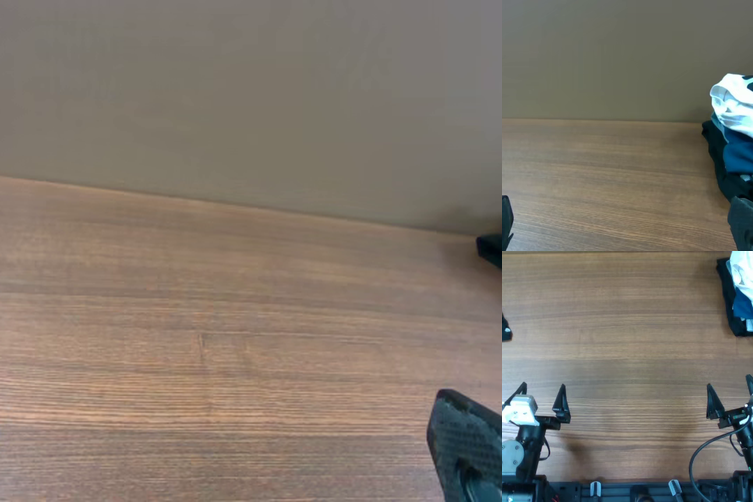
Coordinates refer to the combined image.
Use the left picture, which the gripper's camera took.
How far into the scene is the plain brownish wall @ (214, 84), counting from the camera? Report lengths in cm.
55.2 centimetres

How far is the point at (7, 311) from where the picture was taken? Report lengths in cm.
35.1 centimetres

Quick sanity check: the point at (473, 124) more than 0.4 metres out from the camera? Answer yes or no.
Yes

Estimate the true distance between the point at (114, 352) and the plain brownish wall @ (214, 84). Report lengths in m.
0.356 metres

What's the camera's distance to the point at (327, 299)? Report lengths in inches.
19.1 inches

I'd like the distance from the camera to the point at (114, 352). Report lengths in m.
0.342 metres

